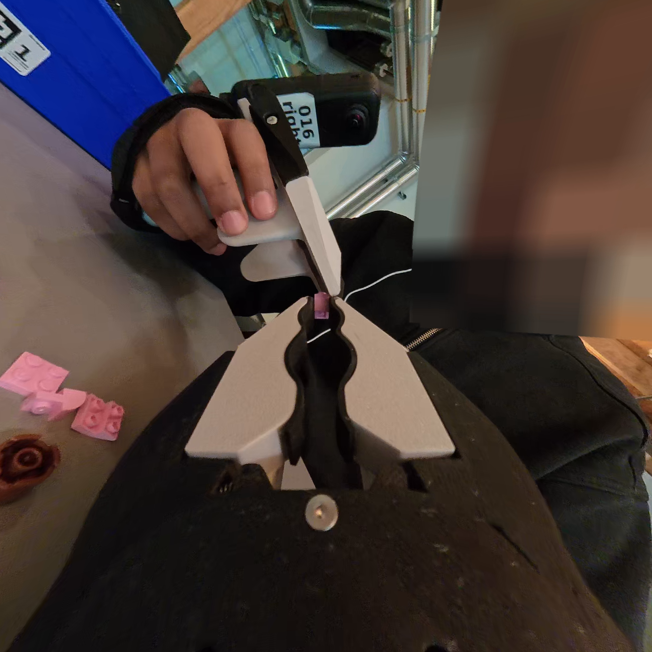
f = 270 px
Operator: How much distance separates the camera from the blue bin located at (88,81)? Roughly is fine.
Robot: 24 centimeters
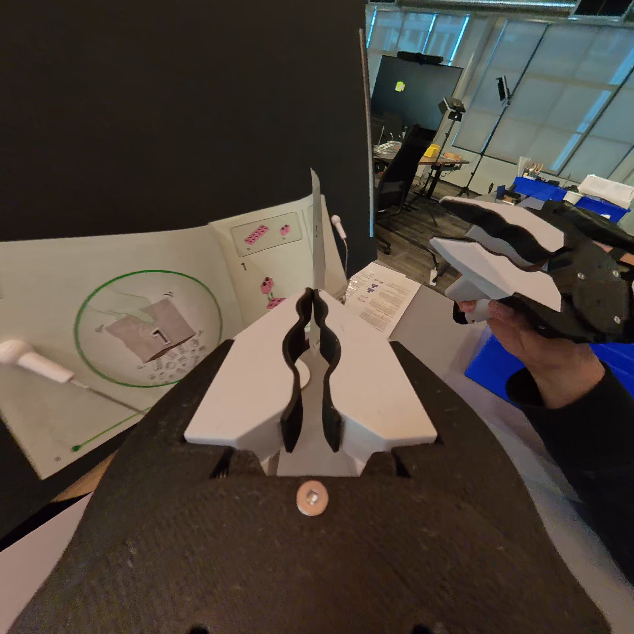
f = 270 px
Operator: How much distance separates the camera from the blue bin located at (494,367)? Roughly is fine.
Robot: 41 centimeters
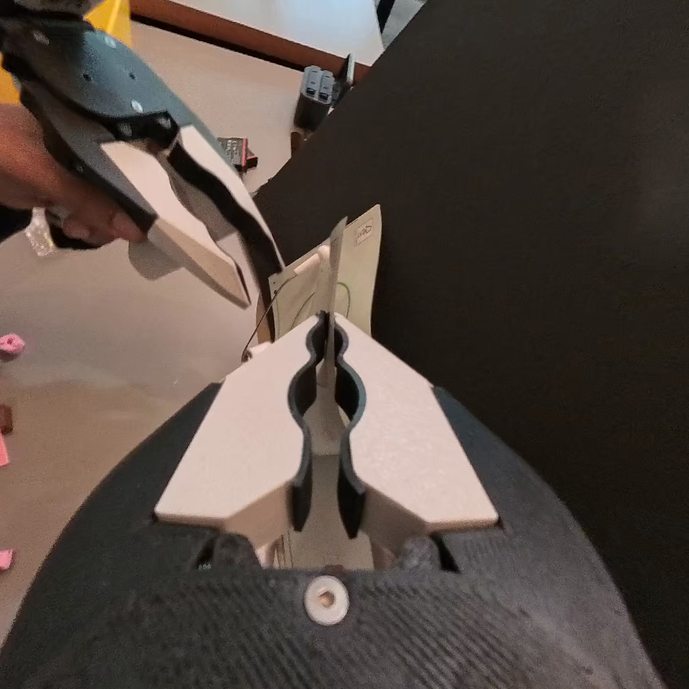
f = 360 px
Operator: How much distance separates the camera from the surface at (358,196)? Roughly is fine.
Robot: 21 centimeters
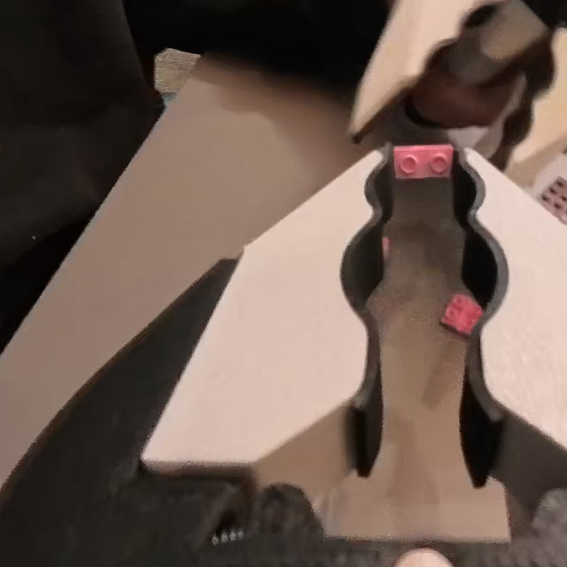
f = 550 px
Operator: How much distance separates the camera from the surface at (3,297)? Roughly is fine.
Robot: 27 centimeters
